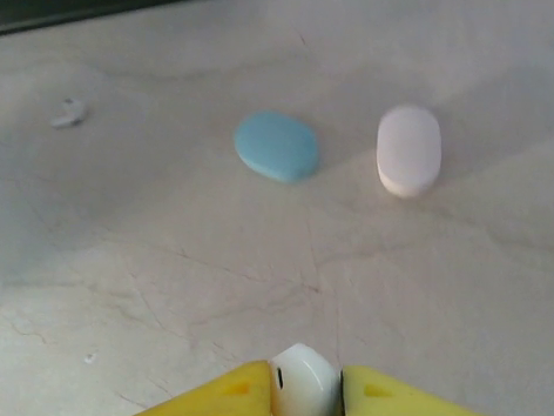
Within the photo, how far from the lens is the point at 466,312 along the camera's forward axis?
27.4 centimetres

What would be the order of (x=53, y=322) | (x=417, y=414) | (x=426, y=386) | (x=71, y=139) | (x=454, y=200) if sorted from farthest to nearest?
(x=71, y=139) → (x=53, y=322) → (x=454, y=200) → (x=426, y=386) → (x=417, y=414)

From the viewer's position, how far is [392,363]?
27.3cm

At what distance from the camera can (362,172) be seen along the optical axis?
32.1cm

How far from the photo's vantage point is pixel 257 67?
372 millimetres

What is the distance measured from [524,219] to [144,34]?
0.340m

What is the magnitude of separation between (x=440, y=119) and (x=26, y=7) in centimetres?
37.0

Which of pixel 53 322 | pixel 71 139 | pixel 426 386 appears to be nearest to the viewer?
pixel 426 386

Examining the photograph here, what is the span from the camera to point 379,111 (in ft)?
1.101

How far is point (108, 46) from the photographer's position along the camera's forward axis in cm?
41.5

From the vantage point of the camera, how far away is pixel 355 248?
0.994 feet

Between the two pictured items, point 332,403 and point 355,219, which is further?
point 355,219

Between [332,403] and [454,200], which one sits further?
[454,200]

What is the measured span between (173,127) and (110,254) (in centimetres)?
10.8

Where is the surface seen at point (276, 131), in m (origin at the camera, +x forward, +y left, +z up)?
(0.319, 0.000, 0.053)

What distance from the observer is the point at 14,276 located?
35.0 centimetres

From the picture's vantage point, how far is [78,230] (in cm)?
35.3

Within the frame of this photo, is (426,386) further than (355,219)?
No

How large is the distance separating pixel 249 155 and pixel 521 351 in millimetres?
210

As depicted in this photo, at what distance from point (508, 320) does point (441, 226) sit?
70 millimetres

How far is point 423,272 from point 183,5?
308mm

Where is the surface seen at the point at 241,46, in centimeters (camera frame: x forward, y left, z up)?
(38.4, 2.9, 13.3)

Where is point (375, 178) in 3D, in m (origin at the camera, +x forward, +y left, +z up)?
(0.318, -0.068, 0.021)
